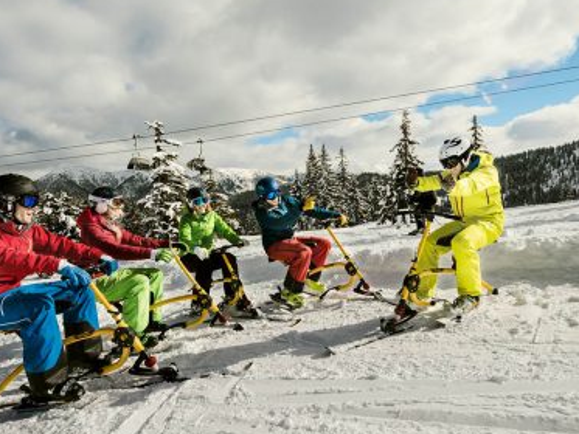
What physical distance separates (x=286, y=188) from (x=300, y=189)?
8592mm

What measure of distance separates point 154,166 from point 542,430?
25.7 metres

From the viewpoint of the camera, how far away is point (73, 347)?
484cm

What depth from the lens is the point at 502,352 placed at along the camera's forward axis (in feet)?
12.8

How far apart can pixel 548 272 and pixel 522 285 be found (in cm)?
91

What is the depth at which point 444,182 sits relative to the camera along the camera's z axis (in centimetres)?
539

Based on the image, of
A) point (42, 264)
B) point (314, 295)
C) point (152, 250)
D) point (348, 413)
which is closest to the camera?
point (348, 413)

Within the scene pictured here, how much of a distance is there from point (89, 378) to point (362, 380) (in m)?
3.06

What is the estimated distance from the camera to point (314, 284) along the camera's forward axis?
696cm

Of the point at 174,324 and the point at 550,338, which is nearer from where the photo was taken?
the point at 550,338

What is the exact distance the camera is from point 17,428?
12.2ft

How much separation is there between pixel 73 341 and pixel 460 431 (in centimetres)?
398

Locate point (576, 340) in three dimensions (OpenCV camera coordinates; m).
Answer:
(2.82, 1.21, 3.94)

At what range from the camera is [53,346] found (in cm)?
409

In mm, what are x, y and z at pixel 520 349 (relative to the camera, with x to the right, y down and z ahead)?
(2257, 1296, 3929)

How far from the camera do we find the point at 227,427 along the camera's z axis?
329 cm

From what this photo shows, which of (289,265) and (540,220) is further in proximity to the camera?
(540,220)

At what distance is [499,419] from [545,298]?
3021 mm

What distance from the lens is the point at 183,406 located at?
12.2ft

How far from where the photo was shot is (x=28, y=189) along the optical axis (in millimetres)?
4171

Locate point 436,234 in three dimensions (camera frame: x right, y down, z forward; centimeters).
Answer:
(209, 26, 574)

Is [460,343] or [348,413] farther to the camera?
[460,343]

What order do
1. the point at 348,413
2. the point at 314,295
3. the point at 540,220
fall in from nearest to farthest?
the point at 348,413 < the point at 314,295 < the point at 540,220
